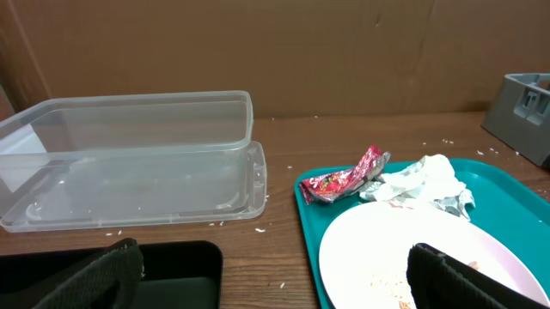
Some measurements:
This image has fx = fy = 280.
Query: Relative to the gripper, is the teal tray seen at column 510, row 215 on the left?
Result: No
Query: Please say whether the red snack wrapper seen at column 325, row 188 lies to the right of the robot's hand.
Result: Yes
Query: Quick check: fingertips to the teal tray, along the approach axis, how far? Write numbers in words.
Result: Twenty-one centimetres
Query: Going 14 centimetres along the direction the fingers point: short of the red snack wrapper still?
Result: Yes
